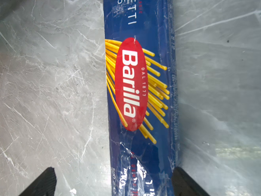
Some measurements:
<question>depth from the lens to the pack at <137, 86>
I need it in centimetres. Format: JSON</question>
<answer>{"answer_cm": 12.6}</answer>
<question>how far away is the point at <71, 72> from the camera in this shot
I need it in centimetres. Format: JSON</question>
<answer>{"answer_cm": 20.9}</answer>
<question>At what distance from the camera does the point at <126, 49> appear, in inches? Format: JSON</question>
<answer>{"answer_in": 5.2}</answer>
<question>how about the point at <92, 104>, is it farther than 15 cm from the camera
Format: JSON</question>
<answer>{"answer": true}</answer>
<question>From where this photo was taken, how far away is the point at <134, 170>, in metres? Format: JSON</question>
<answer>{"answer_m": 0.123}</answer>
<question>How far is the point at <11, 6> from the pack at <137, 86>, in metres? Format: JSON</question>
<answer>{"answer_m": 0.372}</answer>
